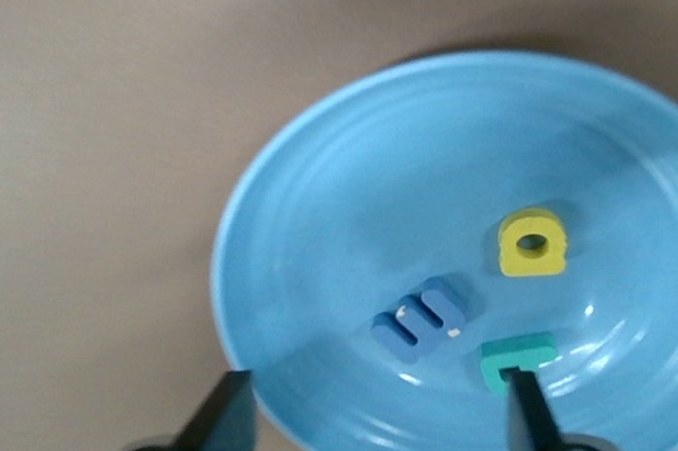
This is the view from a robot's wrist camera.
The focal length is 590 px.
Looking at the wrist camera feed, what's the up/down separation between the blue plate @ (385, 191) and the gripper's pointing line? Round it.
up by 0.05 metres
How far does the hand need to go straight ahead to be even with the blue plate? Round it.
approximately 0.06 metres
